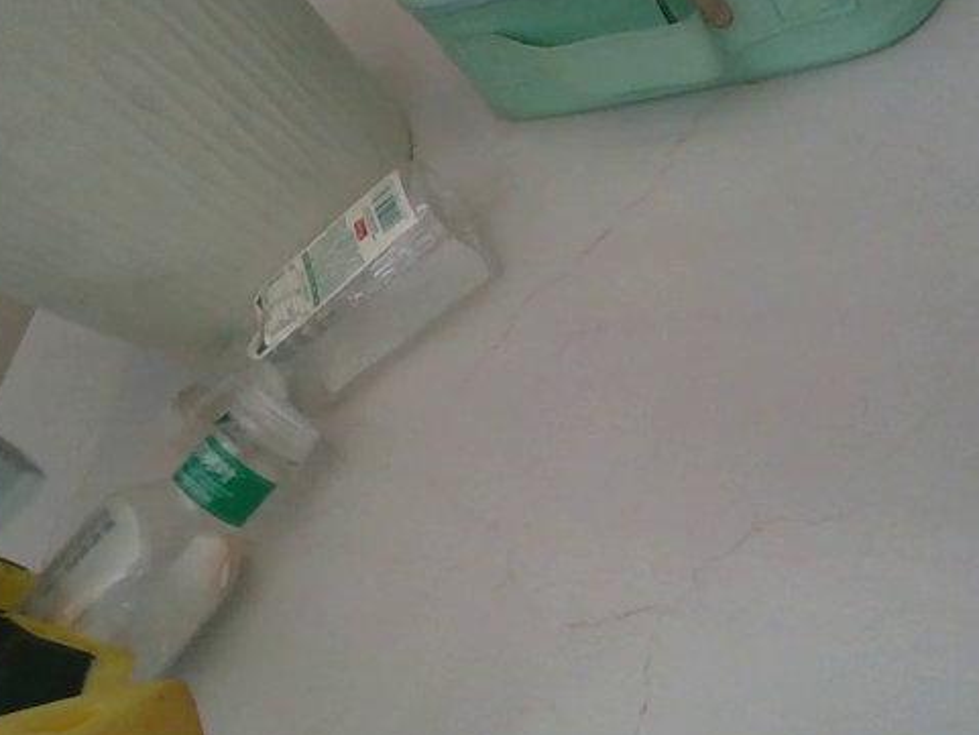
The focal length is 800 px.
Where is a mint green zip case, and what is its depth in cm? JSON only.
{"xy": [558, 31], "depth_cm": 35.6}
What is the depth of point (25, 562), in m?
0.54
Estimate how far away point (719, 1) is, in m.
0.31
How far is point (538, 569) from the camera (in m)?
0.33
